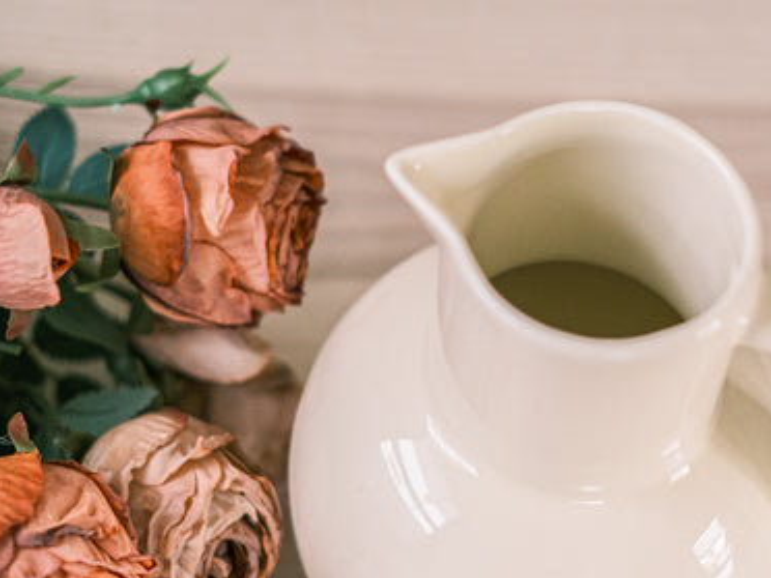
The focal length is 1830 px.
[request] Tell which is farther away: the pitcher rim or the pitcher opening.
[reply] The pitcher opening
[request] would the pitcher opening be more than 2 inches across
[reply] Yes
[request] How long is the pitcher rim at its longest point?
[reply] 3.6 inches
